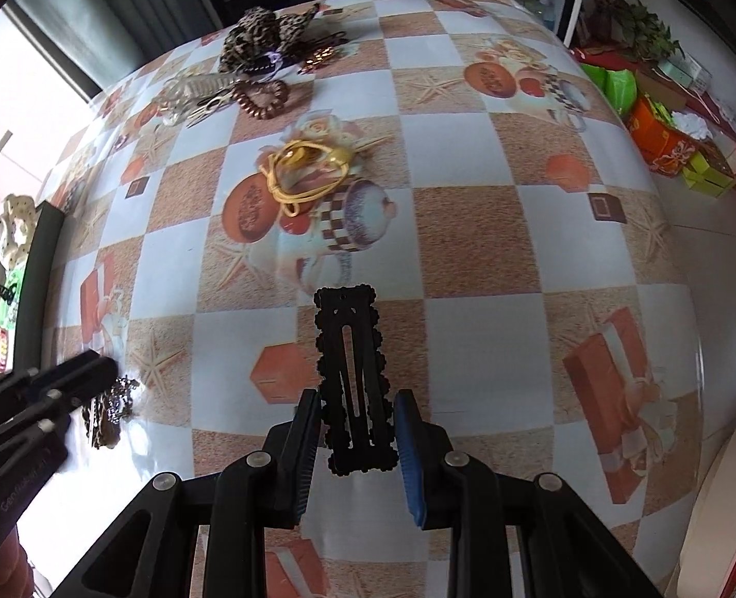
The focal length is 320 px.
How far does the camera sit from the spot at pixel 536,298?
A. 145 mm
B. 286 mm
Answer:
A
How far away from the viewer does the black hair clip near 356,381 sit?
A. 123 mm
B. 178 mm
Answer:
A
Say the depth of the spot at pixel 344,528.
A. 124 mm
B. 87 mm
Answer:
A
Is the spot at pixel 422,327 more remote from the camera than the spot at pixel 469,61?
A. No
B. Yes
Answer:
A
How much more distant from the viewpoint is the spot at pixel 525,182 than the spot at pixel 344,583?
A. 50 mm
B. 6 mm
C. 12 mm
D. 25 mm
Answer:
A
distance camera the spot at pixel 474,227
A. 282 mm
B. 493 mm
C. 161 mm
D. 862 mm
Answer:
C
